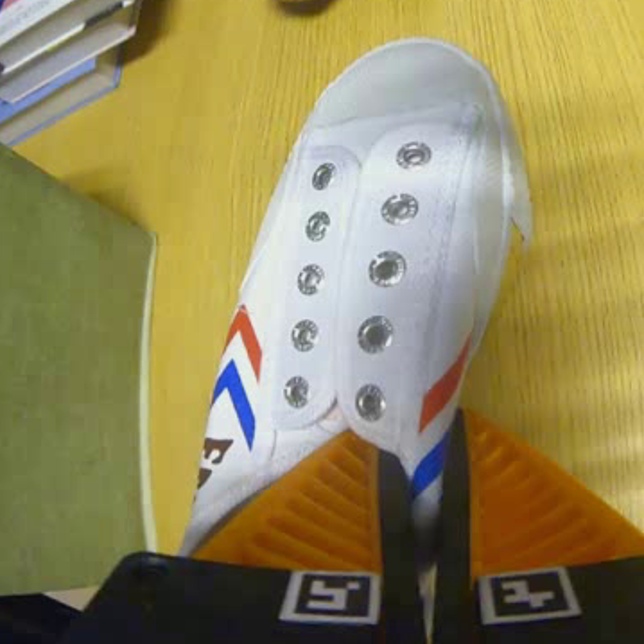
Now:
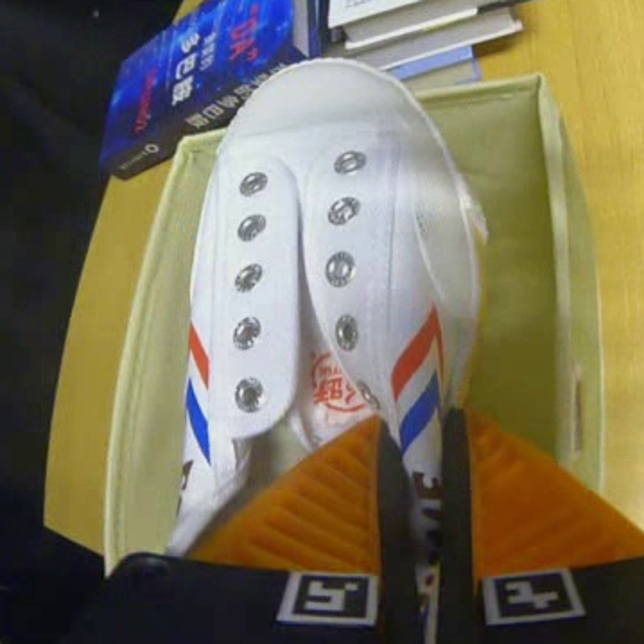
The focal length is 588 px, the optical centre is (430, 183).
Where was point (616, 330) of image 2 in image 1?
[156, 324]
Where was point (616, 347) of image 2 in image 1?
[155, 339]
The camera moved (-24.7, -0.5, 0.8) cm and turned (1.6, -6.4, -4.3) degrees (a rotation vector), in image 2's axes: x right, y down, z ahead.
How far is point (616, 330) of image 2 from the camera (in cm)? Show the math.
Same point in image 1: (156, 324)
Lens distortion: too large to triangulate
Depth ≈ 32.8 cm
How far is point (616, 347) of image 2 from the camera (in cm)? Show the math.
Same point in image 1: (155, 339)
Lens distortion: too large to triangulate
Depth ≈ 32.3 cm
